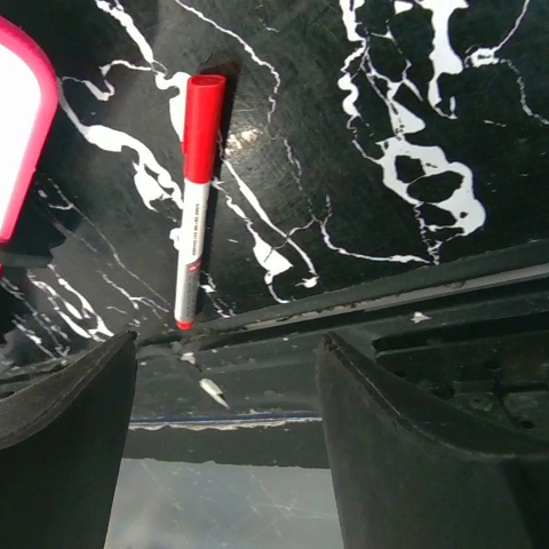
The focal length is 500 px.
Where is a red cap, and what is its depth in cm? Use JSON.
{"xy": [204, 88], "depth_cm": 16.1}
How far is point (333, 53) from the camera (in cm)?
14.7
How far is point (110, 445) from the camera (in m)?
0.120
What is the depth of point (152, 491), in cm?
53.2
